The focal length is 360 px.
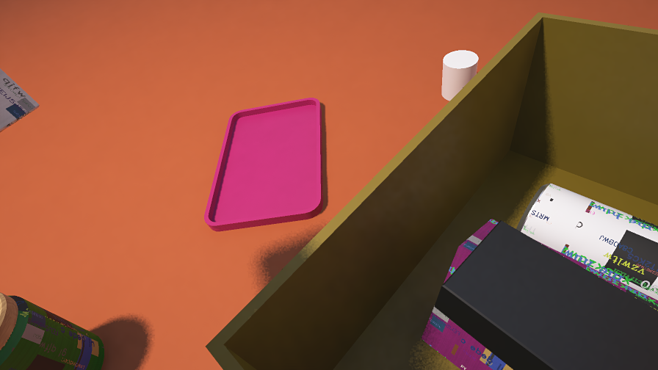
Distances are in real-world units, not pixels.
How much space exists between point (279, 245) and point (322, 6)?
64.9cm

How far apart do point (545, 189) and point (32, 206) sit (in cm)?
70.5

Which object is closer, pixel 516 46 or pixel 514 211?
pixel 516 46

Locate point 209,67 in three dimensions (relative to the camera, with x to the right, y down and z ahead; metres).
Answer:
(-0.252, -0.249, 0.753)

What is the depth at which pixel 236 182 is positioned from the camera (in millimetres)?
503

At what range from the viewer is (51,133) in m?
0.700

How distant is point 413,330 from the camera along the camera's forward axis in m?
0.328

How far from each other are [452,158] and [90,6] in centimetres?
141.6

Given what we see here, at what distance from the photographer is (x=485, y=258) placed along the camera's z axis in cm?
20.6

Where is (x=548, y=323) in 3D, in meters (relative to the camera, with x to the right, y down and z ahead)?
(0.110, 0.069, 0.178)

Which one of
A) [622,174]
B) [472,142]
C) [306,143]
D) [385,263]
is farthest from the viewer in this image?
[306,143]

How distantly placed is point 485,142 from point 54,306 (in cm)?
52.7

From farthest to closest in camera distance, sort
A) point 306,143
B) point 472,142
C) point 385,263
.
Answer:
point 306,143 → point 472,142 → point 385,263

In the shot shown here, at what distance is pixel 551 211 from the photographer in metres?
0.309

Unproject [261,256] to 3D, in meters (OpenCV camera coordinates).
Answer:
(-0.079, 0.084, 0.417)

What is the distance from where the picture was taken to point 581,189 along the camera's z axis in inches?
15.29

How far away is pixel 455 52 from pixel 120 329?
0.552m

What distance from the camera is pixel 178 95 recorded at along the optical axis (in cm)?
70.1

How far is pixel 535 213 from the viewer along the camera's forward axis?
1.031ft

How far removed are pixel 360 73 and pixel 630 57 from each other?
394 millimetres

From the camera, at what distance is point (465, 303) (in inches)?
7.41

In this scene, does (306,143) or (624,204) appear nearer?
(624,204)

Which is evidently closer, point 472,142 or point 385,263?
point 385,263
